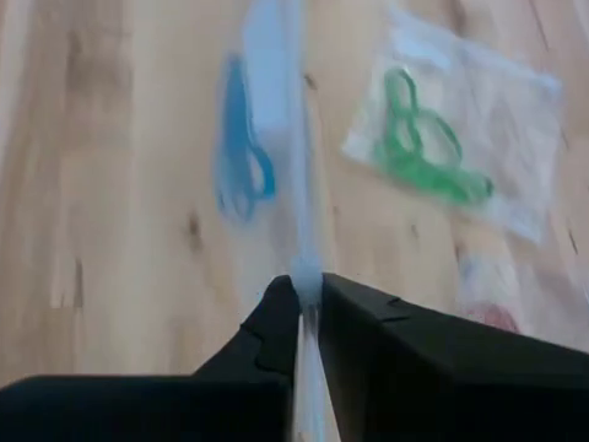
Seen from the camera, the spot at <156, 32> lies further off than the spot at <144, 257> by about 0.045 m.
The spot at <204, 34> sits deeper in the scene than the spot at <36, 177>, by 0.056 m.
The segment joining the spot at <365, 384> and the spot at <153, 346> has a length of 0.190 m.
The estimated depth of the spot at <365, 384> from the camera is 0.065 m.
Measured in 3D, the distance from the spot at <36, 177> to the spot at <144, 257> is 0.085 m.
